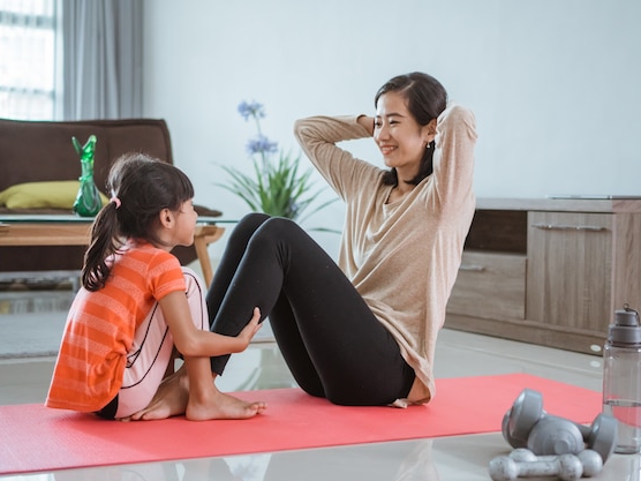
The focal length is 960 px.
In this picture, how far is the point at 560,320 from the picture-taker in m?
3.46

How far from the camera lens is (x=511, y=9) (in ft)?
14.0

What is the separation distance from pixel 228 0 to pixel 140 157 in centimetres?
516

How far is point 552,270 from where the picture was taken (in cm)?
349

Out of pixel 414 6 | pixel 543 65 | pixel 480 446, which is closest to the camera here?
pixel 480 446

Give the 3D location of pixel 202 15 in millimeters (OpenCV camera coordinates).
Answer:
(-883, -1680, 7219)

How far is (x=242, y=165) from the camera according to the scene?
22.0 ft

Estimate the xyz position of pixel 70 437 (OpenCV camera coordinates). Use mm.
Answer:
(-478, 378, 1856)

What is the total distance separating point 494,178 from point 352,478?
2934 millimetres

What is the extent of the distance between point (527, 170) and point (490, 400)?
2023mm

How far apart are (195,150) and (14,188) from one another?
2458mm

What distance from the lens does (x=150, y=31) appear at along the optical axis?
7.93 m

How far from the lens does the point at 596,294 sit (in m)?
3.32

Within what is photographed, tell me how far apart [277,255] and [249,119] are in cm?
477

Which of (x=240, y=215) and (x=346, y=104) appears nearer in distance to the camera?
(x=346, y=104)

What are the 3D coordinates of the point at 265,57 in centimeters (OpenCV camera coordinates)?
(-37, -123, 646)

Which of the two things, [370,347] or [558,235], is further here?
[558,235]

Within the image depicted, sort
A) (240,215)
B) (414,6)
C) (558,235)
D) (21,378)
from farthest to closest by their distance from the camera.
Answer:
(240,215)
(414,6)
(558,235)
(21,378)

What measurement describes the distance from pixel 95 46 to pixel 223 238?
197 centimetres

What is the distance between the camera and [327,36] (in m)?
5.75

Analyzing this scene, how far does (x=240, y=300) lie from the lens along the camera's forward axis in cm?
194

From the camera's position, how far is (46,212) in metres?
4.75

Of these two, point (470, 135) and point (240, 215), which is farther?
point (240, 215)
